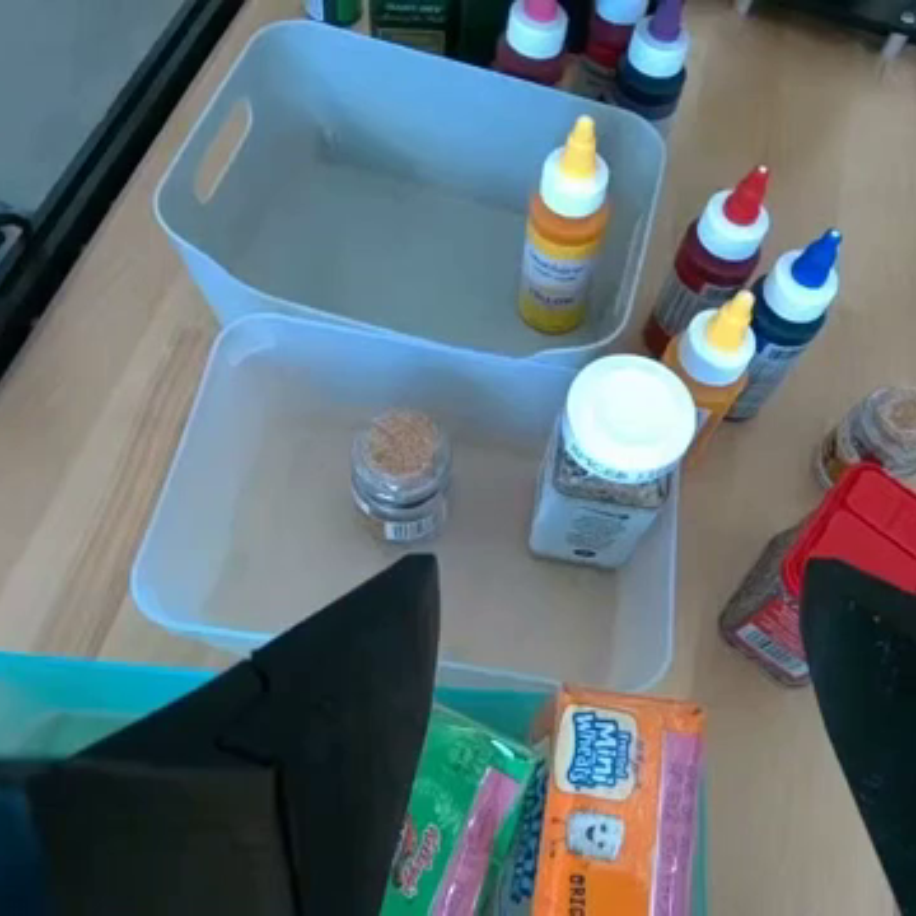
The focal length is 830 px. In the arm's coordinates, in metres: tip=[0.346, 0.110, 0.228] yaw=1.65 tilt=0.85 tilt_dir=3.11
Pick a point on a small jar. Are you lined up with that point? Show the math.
Small jar: pixel (398, 449)
Going straight down, the gripper lands at: (537, 735)
Gap right in the picture: about -0.047 m
Gap up in the picture: about 0.112 m
Picture right, in the arm's axes = (cos(yaw), sin(yaw)) = (cos(1.65), sin(1.65)) = (-0.079, 0.997)
Picture up, in the arm's axes = (-sin(yaw), cos(yaw)) = (-0.997, -0.079)
Move = gap right * picture right + gap up * picture up = -0.047 * (-0.079, 0.997) + 0.112 * (-0.997, -0.079) = (-0.108, -0.056) m
New position = tip + move = (0.346, 0.110) + (-0.108, -0.056) = (0.238, 0.054) m
Distance to move = sqrt((-0.108)^2 + (-0.056)^2) = 0.122 m
Lined up (within 0.02 m)? 0.122 >= 0.02, so no
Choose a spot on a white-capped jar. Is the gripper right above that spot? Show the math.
White-capped jar: pixel (624, 431)
Going straight down, the gripper lands at: (537, 735)
Gap right in the picture: about 0.030 m
Gap up in the picture: about 0.100 m
Picture right, in the arm's axes = (cos(yaw), sin(yaw)) = (cos(1.65), sin(1.65)) = (-0.079, 0.997)
Picture up, in the arm's axes = (-sin(yaw), cos(yaw)) = (-0.997, -0.079)
Move = gap right * picture right + gap up * picture up = 0.030 * (-0.079, 0.997) + 0.100 * (-0.997, -0.079) = (-0.102, 0.022) m
New position = tip + move = (0.346, 0.110) + (-0.102, 0.022) = (0.244, 0.132) m
Distance to move = sqrt((-0.102)^2 + 0.022^2) = 0.104 m
Lined up (within 0.02 m)? 0.104 >= 0.02, so no
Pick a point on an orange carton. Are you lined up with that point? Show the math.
Orange carton: pixel (624, 749)
Going straight down, the gripper lands at: (537, 735)
Gap right in the picture: about 0.022 m
Gap up in the picture: about -0.004 m
Picture right, in the arm's axes = (cos(yaw), sin(yaw)) = (cos(1.65), sin(1.65)) = (-0.079, 0.997)
Picture up, in the arm's axes = (-sin(yaw), cos(yaw)) = (-0.997, -0.079)
Move = gap right * picture right + gap up * picture up = 0.022 * (-0.079, 0.997) + (-0.004) * (-0.997, -0.079) = (0.002, 0.022) m
New position = tip + move = (0.346, 0.110) + (0.002, 0.022) = (0.348, 0.132) m
Distance to move = sqrt(0.002^2 + 0.022^2) = 0.022 m
Lined up (within 0.02 m)? 0.022 >= 0.02, so no
